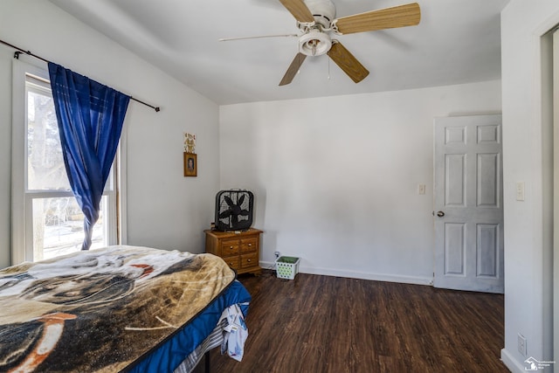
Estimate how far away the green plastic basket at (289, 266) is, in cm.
312.3
